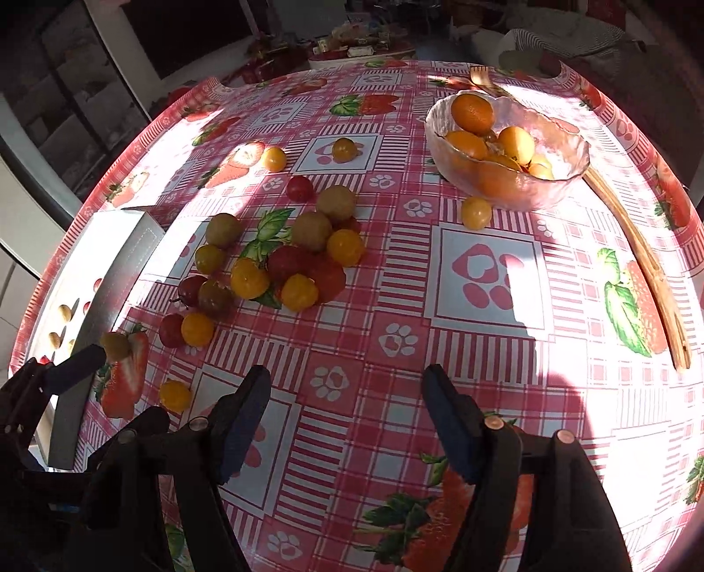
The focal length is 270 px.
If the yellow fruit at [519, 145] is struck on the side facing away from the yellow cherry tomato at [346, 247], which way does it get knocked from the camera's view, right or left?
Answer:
left
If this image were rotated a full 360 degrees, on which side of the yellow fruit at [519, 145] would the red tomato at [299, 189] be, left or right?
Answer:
left
